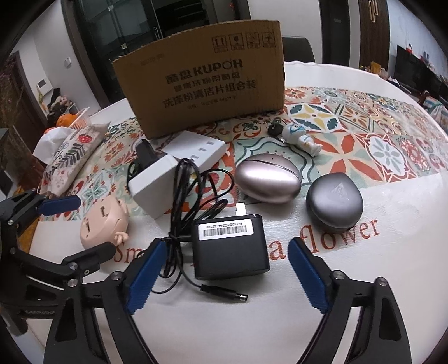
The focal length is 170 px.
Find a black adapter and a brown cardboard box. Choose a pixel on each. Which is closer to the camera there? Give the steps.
Black adapter: pixel (229, 247), depth ≈ 11.1 cm
Brown cardboard box: pixel (220, 71), depth ≈ 18.4 cm
Comparison: 11.1 < 18.4
Closer: black adapter
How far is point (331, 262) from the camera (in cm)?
11.4
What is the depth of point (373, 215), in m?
0.125
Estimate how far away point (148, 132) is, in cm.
24.2
